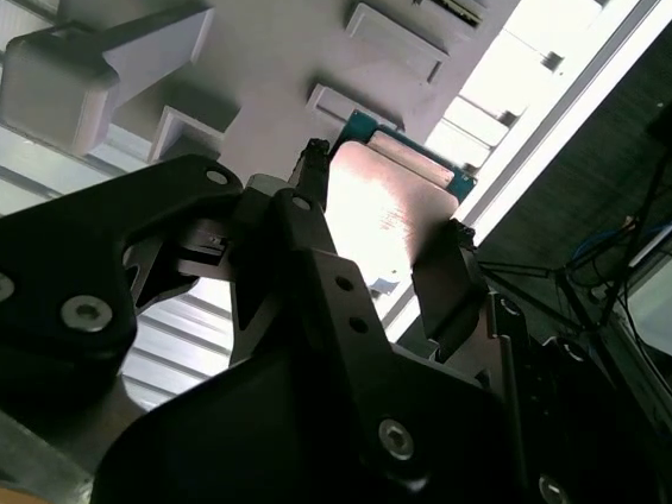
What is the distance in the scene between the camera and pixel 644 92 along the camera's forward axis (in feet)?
3.46

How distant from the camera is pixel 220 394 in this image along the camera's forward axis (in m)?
0.07

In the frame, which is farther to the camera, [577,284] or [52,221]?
[577,284]

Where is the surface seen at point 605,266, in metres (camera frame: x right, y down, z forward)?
(0.726, 0.040, 1.244)

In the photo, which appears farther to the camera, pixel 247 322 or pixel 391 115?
pixel 391 115

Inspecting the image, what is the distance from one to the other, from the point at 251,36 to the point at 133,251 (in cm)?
21.1

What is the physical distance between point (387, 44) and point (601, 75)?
5.07 inches

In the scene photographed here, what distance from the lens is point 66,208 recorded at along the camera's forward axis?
79 millimetres

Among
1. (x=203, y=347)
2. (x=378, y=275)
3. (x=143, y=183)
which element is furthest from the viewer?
(x=203, y=347)

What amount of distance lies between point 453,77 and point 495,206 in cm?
9.6

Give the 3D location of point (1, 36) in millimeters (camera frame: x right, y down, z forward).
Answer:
(-195, -126, 274)

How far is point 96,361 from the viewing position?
0.06m

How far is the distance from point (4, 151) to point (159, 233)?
29.8cm

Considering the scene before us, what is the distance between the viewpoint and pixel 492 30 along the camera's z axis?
0.25 meters

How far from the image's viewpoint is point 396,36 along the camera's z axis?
24.6 cm

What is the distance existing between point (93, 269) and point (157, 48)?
0.16 m

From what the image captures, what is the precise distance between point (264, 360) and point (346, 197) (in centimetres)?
7.6

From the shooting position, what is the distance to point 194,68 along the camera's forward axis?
0.890ft

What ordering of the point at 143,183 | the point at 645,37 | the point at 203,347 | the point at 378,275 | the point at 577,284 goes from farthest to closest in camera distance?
the point at 577,284 > the point at 203,347 > the point at 645,37 > the point at 378,275 > the point at 143,183

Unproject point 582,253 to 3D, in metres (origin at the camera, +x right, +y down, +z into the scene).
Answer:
(0.632, 0.005, 1.191)

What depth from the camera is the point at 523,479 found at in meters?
0.07

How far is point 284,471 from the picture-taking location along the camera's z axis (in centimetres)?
6.1

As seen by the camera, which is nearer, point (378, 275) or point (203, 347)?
point (378, 275)
